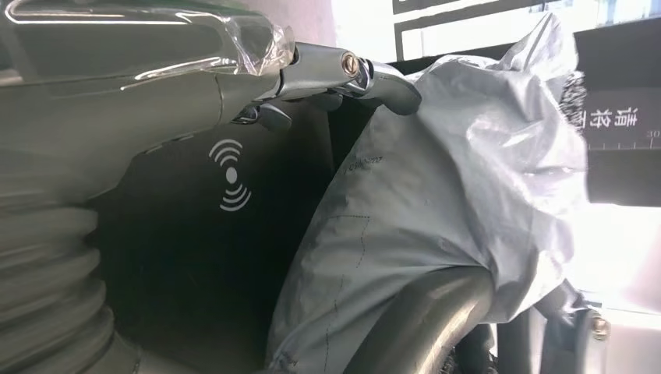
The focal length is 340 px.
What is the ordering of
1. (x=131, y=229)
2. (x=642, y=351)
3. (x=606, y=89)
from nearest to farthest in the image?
(x=131, y=229) < (x=606, y=89) < (x=642, y=351)

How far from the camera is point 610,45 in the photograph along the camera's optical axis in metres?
0.260

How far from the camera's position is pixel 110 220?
18.0 cm

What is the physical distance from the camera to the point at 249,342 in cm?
27.8

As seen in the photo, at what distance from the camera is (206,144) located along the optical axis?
0.237 meters

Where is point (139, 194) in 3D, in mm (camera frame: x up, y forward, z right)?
(-2, 194, -112)

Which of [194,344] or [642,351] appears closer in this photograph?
[194,344]

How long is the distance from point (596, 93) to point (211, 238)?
325 millimetres

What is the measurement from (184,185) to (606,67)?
0.333m

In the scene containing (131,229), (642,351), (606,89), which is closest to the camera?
(131,229)

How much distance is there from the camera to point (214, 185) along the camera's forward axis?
0.245 m

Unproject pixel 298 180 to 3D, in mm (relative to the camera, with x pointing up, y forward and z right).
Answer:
(10, 340, -34)

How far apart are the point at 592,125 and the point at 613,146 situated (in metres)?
0.024

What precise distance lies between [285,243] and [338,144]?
5.39 inches

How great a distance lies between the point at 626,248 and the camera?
2522 millimetres

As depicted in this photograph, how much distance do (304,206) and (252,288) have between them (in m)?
0.102

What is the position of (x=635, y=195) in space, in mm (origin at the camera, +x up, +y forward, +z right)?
(-5, 280, 257)

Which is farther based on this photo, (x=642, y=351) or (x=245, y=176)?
(x=642, y=351)

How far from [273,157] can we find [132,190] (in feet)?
0.438

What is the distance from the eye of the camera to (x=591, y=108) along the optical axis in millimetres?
276

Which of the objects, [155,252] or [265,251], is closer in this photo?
[155,252]

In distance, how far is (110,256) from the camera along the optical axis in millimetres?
180

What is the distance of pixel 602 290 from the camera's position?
2615mm
